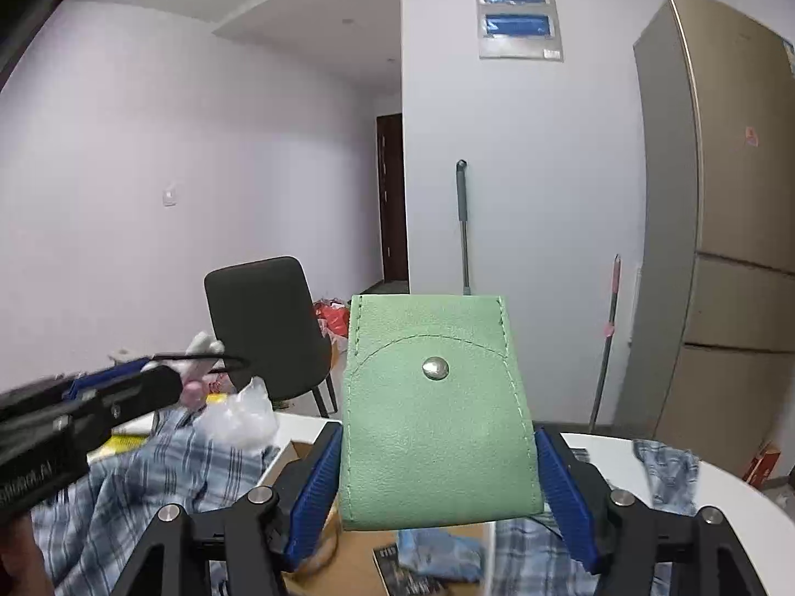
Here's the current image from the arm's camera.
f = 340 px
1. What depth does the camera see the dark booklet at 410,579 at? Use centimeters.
approximately 23.3 cm
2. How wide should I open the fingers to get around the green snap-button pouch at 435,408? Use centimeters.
approximately 6.7 cm
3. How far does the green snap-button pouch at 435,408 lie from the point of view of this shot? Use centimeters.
approximately 11.7 cm
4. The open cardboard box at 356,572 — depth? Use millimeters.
approximately 255 mm
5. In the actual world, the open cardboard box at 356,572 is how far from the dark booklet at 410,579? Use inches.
approximately 2.3 in
